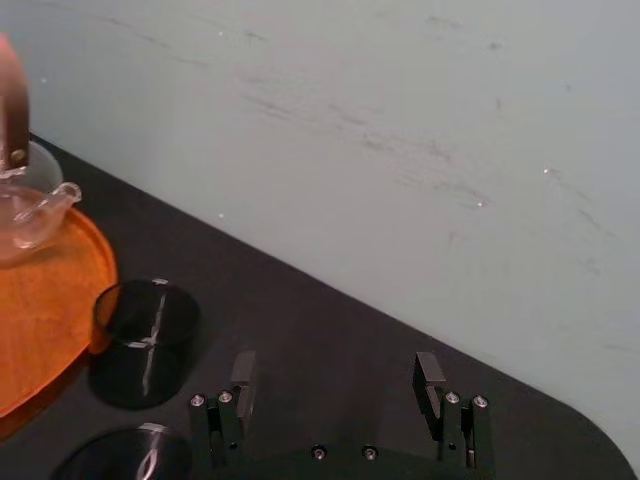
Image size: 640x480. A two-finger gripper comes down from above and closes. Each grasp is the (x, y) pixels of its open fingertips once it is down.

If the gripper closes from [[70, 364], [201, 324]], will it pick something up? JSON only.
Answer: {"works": true}

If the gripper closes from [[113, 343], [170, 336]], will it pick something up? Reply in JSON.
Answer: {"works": false, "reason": "too_narrow"}

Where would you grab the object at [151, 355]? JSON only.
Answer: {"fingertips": [[71, 339], [209, 347]]}

